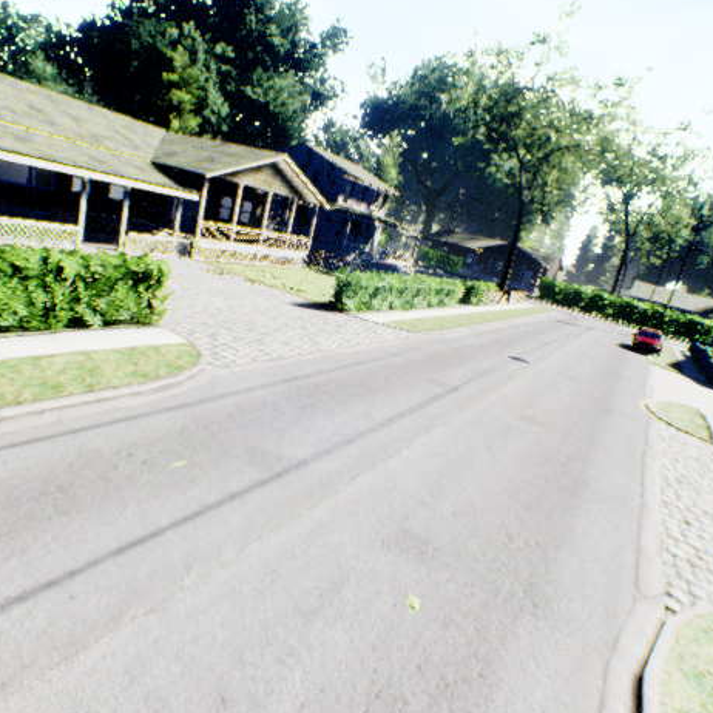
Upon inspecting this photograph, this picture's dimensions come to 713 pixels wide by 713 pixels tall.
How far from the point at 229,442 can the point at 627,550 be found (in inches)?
271

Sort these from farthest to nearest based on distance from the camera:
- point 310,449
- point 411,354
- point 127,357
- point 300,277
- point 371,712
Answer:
point 300,277
point 411,354
point 127,357
point 310,449
point 371,712

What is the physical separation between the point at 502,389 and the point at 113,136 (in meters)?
24.4

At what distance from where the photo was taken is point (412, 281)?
26.7m

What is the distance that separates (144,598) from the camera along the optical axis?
501 cm

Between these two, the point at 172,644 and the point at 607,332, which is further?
the point at 607,332

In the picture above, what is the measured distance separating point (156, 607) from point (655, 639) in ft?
19.5

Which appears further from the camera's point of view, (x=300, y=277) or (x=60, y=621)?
(x=300, y=277)

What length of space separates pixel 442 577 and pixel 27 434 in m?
6.22

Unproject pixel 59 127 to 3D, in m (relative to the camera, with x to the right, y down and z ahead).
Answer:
(-14.08, -10.89, 23.33)

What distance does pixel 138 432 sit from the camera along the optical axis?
26.4 feet

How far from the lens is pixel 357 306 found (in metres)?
22.5

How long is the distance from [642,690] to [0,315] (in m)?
12.4

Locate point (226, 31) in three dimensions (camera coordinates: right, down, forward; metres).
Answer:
(-14.35, -35.91, 53.95)

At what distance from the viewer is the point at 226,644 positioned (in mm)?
4735

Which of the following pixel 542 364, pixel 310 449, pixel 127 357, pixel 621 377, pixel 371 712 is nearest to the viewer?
pixel 371 712

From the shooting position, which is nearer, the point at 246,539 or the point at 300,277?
the point at 246,539

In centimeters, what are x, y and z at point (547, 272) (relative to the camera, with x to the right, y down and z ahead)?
(2996, -1324, 7698)

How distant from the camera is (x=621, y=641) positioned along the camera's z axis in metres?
6.08

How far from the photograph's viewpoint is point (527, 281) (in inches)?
3082

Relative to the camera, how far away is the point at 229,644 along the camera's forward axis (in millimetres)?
4743

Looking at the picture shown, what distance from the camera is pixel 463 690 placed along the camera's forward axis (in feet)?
16.1

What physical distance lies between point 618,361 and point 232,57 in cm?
5198
